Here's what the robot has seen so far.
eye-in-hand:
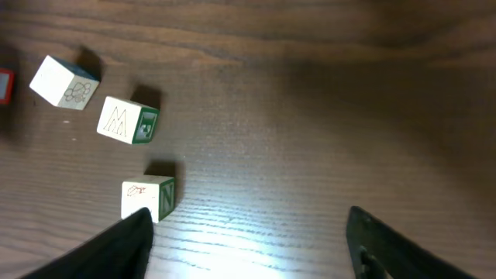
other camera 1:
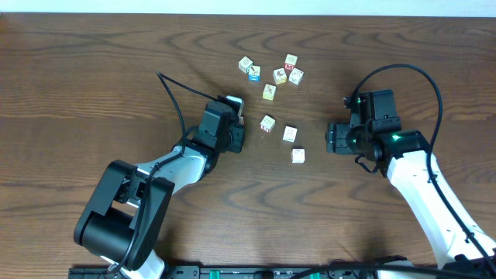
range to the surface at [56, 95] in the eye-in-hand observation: 20 cm
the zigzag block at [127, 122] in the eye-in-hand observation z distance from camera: 19 cm
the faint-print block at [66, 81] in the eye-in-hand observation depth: 19 cm
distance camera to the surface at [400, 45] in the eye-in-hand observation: 19 cm
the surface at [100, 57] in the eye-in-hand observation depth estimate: 22 cm
